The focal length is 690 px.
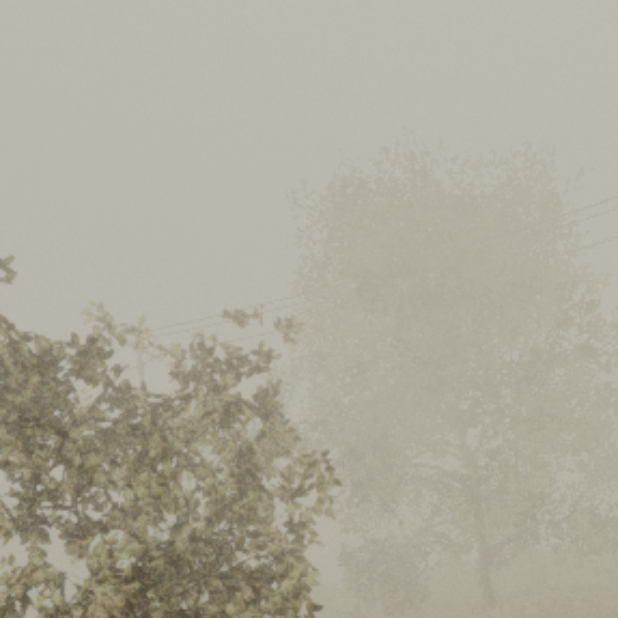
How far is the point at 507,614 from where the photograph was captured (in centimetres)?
1763

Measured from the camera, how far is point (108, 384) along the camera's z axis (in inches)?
281

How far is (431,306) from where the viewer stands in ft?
62.1

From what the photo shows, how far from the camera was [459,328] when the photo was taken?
1961 centimetres

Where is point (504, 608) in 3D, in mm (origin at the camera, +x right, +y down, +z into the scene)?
(5614, 8573, 18605)

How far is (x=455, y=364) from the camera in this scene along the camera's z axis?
67.7 ft

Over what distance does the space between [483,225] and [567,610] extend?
11.4 meters

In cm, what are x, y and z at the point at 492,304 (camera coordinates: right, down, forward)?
(476, 6, 1872)

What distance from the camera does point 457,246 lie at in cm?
2110

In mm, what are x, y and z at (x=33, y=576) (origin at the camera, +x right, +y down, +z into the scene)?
(-2181, 2101, 5035)

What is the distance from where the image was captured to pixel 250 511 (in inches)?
280

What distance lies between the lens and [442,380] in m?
18.9

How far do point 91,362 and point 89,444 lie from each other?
100 cm

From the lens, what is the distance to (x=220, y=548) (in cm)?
691
